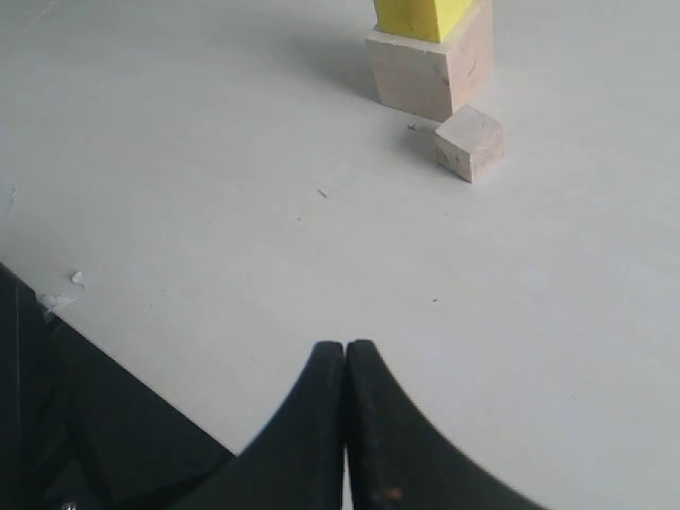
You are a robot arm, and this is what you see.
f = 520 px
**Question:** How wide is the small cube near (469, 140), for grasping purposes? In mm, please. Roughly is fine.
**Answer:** About 54mm.

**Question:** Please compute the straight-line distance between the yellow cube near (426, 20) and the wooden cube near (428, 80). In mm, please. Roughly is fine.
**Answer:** ~53mm

